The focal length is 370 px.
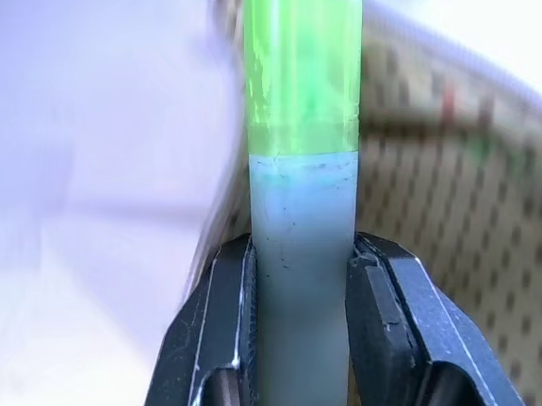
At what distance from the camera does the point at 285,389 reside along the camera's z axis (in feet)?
0.29

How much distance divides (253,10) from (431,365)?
2.97 inches

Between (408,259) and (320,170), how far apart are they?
0.03 metres

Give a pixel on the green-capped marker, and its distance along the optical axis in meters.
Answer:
(304, 174), 0.080 meters

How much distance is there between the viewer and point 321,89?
79 millimetres

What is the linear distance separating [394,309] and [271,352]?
0.04m

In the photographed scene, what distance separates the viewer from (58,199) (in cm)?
15.7

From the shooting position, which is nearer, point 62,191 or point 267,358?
point 267,358

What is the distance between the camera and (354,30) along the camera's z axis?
0.08 meters

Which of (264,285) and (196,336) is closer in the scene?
(196,336)

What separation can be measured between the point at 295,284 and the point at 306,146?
31mm

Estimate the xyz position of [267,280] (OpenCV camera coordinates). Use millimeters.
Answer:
(-1, 18, 86)

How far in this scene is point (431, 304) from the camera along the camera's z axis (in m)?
0.06

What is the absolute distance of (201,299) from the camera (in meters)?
0.07

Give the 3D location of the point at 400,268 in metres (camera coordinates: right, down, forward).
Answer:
(0.025, 0.013, 0.071)

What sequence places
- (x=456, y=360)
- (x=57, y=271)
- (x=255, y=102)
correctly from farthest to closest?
(x=57, y=271), (x=255, y=102), (x=456, y=360)

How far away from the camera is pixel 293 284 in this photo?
0.277 feet

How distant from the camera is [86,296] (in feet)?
0.48
